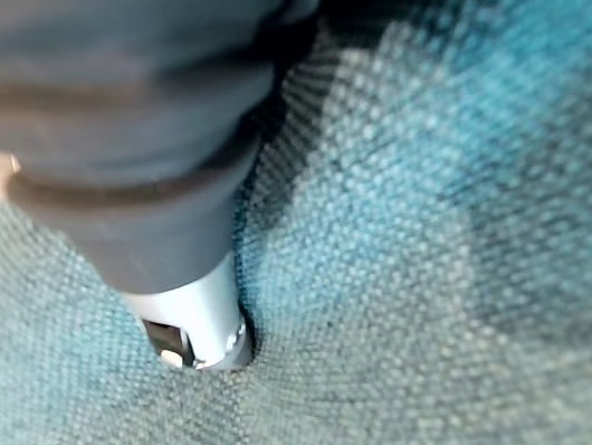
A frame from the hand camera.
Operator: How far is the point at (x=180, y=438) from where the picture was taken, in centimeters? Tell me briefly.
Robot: From the lens, the point at (x=180, y=438) is about 9.7 cm away.
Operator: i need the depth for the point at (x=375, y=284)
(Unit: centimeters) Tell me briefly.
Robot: The distance between the lens and the point at (x=375, y=284) is 6.6 cm.
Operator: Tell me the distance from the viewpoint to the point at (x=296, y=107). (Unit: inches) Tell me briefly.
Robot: The point at (x=296, y=107) lies at roughly 2.5 in from the camera.
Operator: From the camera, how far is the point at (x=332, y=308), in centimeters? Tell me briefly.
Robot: The camera sees the point at (x=332, y=308) at a depth of 7.2 cm.
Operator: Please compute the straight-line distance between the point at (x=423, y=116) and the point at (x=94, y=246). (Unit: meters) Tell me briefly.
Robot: Between the point at (x=423, y=116) and the point at (x=94, y=246), the distance is 0.060 m.
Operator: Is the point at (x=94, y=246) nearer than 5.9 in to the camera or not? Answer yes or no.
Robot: Yes
